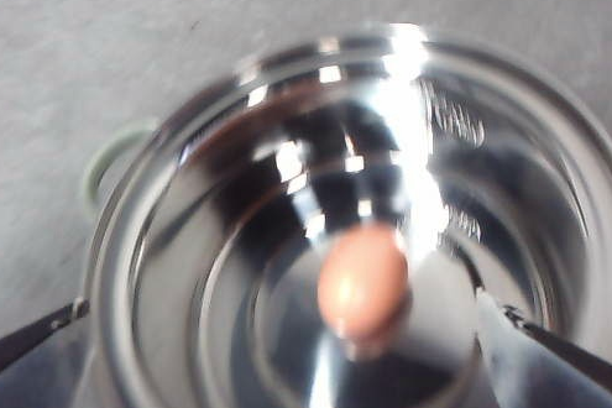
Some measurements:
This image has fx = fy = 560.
Which way should you move, and how far in each direction, so you point directly at the blurred steamer near (225,327)? Report lengths in centimeters. Reply in plain English. Along its own axes, the gripper should go toward the blurred steamer near (225,327) by 3.8 cm left and 11.1 cm down.
Advance the TCP 7.2 cm along its approach direction: would it remain short of the blurred steamer near (225,327)? yes
